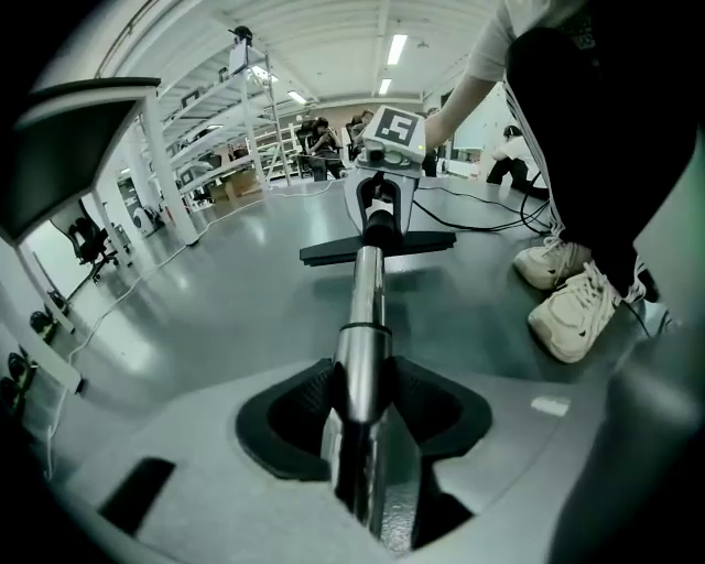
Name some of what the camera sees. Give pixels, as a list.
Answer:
- chrome wand (360, 329)

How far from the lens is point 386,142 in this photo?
19.1cm

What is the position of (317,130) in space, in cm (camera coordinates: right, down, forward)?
(-54.7, -209.6, 182.2)

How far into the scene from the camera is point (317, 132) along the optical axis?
1.841m

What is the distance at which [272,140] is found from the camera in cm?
456.0

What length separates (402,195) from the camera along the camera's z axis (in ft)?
0.726

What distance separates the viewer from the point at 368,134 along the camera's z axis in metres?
0.187

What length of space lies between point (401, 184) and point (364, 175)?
57 mm

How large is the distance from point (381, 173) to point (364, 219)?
79 mm

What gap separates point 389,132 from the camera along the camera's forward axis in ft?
0.617

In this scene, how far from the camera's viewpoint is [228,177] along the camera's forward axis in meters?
1.298

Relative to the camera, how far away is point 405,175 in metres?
0.216

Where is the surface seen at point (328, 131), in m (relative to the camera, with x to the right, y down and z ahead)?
(-0.399, -2.107, 1.868)
